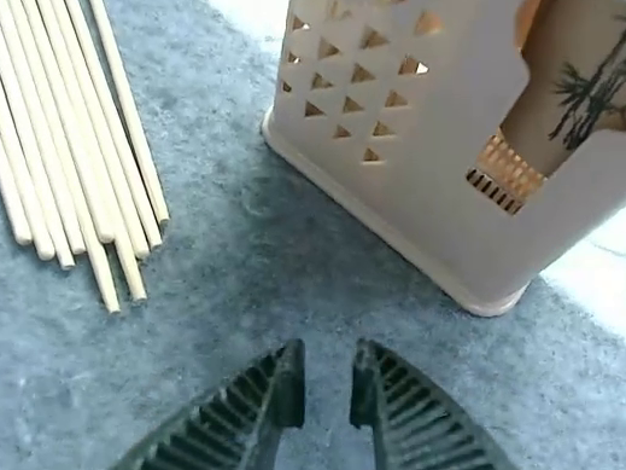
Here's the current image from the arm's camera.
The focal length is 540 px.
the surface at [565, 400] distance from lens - 21.5 centimetres
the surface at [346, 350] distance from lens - 20.7 centimetres
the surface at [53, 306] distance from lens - 19.2 centimetres
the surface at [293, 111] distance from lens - 23.2 centimetres
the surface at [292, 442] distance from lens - 18.4 centimetres
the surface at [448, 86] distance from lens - 17.3 centimetres
